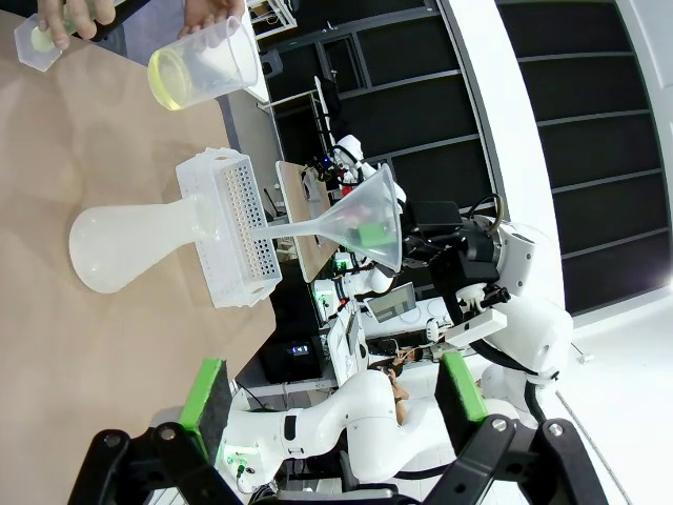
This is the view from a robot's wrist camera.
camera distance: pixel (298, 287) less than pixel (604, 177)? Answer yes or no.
Yes
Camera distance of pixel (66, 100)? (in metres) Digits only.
0.37
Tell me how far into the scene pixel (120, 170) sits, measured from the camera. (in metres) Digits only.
0.47
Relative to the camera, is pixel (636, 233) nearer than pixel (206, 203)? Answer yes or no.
No
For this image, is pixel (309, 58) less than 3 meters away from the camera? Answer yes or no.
No
